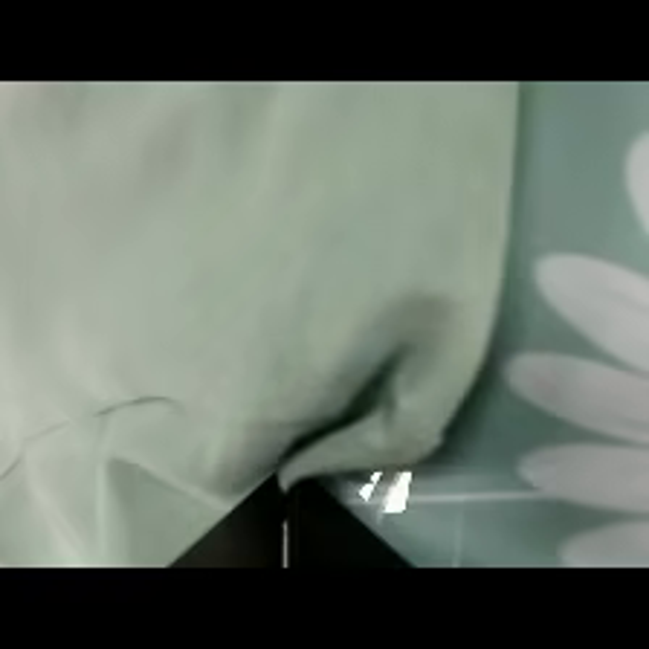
Operator: How far is the spot at column 635, row 401 from me, looking through this camera in centimeters? No need to be exact. Number only.
Robot: 12
Operator: The spot at column 236, row 511 — depth in centimeters? No need to be exact. Number only.
Robot: 16
Operator: Work out how far the spot at column 641, row 320 is from the camera's viewpoint. (in centimeters) No need to be exact. Number only.
Robot: 12
Operator: Quick one: depth of the spot at column 250, row 537 in centimeters? No need to be exact. Number only.
Robot: 15
Operator: depth of the spot at column 204, row 543
(in centimeters) No need to be exact. Number only.
Robot: 14
Operator: Estimate how far from the lens the spot at column 551, row 102 is. (in centimeters) No need to be exact. Number only.
Robot: 11
